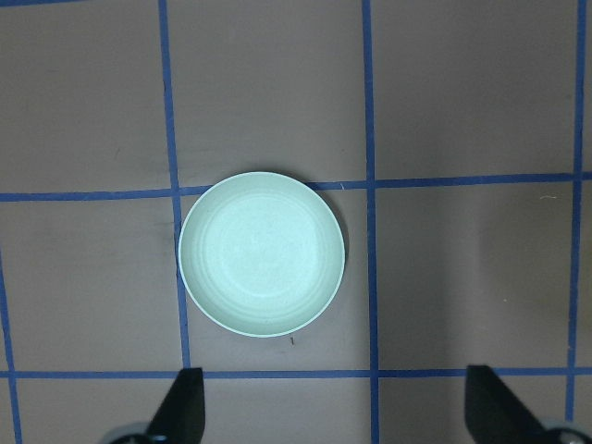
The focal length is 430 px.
* **point (465,213) depth estimate:** 518mm
* **point (568,154) ↔ point (141,299) distance:** 555mm
* **point-to-point distance point (567,141)–point (445,157):** 143mm
* **estimated depth of point (445,157):** 513mm
* **distance camera to point (295,61):** 513mm
* **distance point (400,281) to point (295,61):** 297mm
